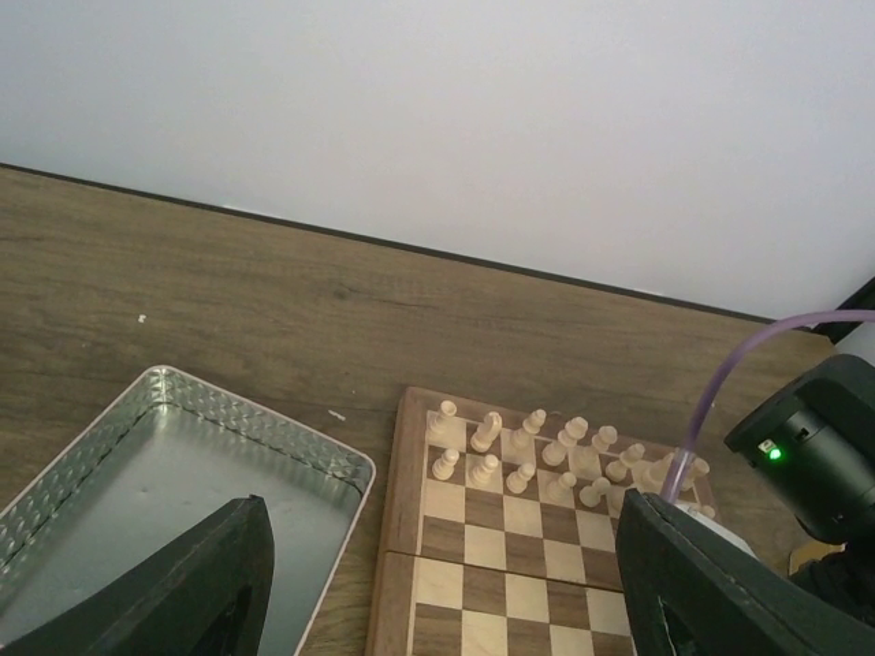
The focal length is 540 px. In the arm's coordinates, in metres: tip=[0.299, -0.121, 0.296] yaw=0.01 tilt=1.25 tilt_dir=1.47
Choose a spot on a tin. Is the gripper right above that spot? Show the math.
Tin: at (166, 466)
Going straight down, the gripper lands: below the picture
Gap right in the picture ≈ -0.111 m
Gap up in the picture ≈ 0.157 m
Picture right, in the arm's axes = (cos(yaw), sin(yaw)) = (cos(0.01), sin(0.01)) = (1.000, 0.010)
Picture up, in the arm's axes = (-sin(yaw), cos(yaw)) = (-0.010, 1.000)
Move = gap right · picture right + gap up · picture up = -0.111 · (1.000, 0.010) + 0.157 · (-0.010, 1.000) = (-0.113, 0.156) m
New position = tip + move = (0.299, -0.121) + (-0.113, 0.156) = (0.186, 0.035) m
Length of the move = √((-0.113)² + 0.156²) = 0.193 m
Lined up (within 0.02 m)? 0.193 ≥ 0.02, so no
